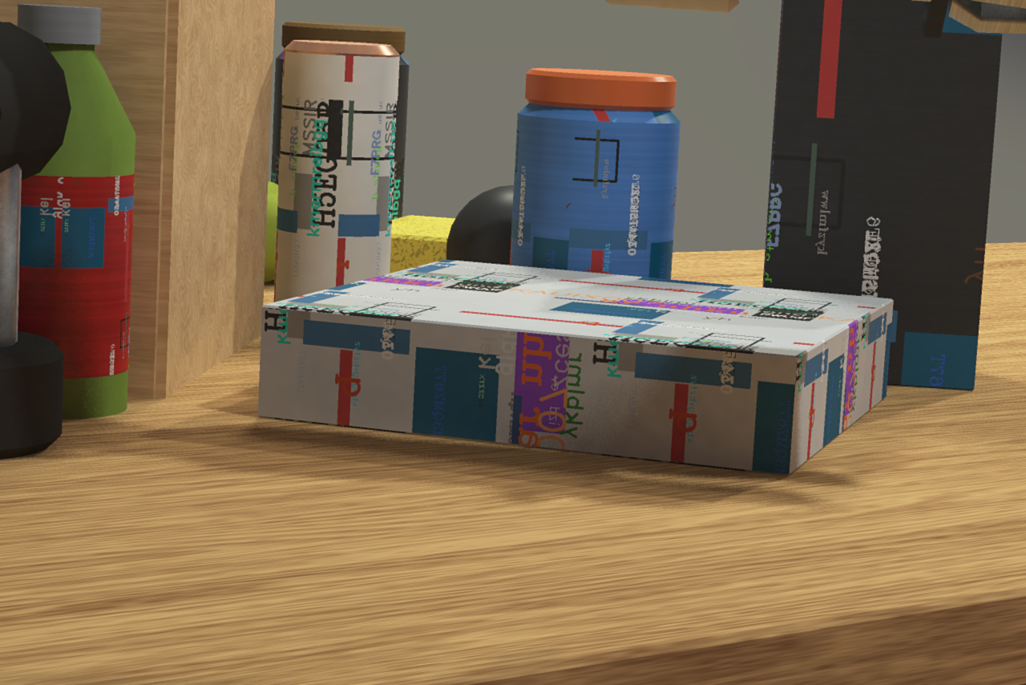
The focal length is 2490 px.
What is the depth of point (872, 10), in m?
1.064
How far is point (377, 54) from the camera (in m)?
1.121
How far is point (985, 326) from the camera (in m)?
1.310
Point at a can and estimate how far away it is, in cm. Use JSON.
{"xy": [335, 165], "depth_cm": 112.1}
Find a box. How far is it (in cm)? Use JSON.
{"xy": [886, 173], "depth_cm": 107.3}
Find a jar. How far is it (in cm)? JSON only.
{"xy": [595, 172], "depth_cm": 108.3}
